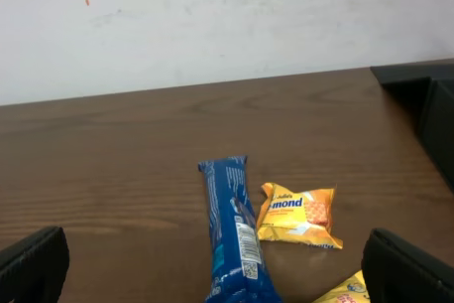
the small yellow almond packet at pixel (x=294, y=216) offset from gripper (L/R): 2.8 in right
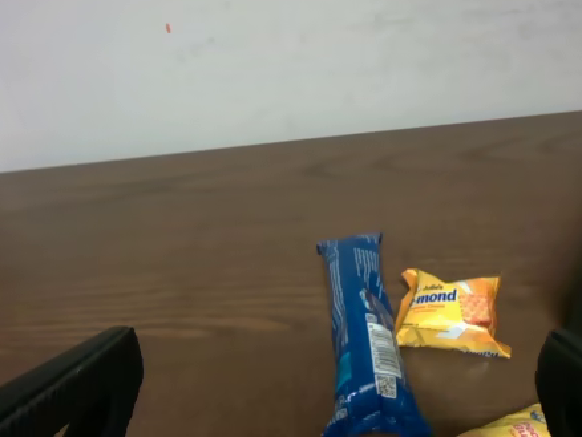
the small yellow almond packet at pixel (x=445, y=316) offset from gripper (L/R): 2.8 in right
